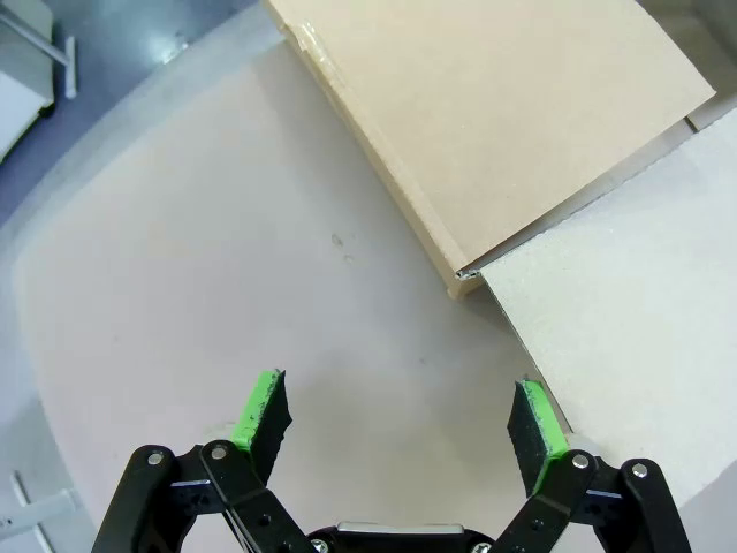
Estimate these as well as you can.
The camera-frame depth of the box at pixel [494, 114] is 0.14 metres.
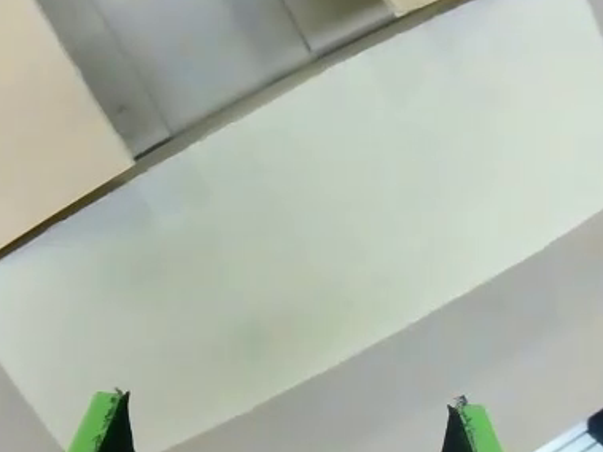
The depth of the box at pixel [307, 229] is 0.27 metres.
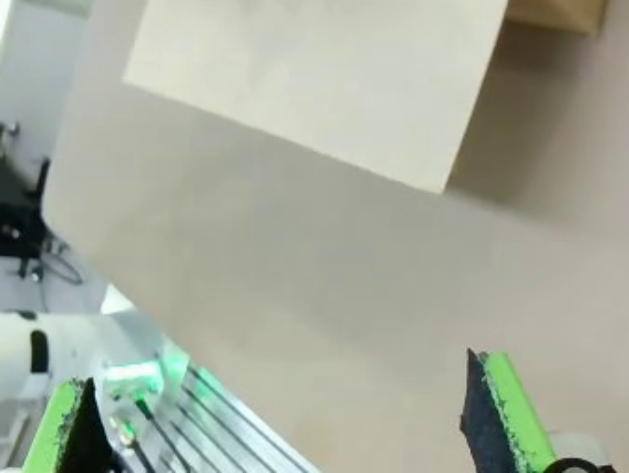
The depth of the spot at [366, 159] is 0.37 metres.
